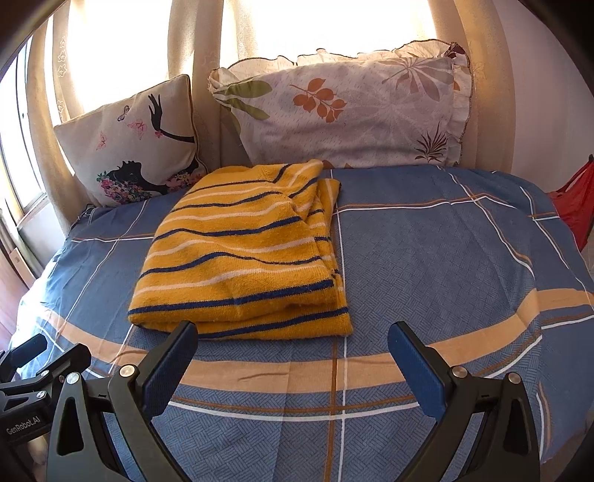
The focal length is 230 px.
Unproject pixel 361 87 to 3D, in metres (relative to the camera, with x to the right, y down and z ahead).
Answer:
(0.110, -0.273, 0.284)

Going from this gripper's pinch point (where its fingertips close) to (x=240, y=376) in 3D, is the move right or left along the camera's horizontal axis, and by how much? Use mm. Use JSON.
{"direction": "left", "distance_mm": 41}

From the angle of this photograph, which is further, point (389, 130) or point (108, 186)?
point (108, 186)

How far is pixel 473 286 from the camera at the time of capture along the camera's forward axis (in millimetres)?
175

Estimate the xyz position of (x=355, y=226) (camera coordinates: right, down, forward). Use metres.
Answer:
(0.075, -0.035, 0.265)

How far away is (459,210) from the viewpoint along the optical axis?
0.256 metres

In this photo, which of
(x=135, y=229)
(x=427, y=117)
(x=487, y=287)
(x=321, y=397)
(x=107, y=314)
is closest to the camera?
(x=321, y=397)

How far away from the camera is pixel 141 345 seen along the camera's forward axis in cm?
17.8

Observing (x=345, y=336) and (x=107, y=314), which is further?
(x=107, y=314)

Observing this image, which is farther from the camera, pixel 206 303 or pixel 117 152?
pixel 117 152

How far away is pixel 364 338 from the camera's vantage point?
16.6 cm

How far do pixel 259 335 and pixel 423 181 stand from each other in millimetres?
346

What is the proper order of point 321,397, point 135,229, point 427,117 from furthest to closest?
point 135,229
point 427,117
point 321,397

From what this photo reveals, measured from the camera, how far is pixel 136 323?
17.3cm

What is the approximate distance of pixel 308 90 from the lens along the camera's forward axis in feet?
0.971

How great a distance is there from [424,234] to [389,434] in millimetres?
215

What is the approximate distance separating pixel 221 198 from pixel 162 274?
110 millimetres

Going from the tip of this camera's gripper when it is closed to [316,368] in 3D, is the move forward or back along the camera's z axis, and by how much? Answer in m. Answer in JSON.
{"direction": "forward", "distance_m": 0.025}

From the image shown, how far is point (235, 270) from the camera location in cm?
17.2

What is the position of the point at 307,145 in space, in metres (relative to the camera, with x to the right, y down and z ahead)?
(0.026, -0.199, 0.378)

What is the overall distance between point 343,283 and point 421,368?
140mm

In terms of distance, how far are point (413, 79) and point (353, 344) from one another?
0.410 metres

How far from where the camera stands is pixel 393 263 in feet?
0.709

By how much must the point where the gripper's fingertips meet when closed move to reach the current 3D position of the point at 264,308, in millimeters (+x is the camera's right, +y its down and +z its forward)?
(-22, 2, 36)

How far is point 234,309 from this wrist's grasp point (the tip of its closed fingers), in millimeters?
62

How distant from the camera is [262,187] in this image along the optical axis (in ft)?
0.797

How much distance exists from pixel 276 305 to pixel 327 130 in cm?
32.2
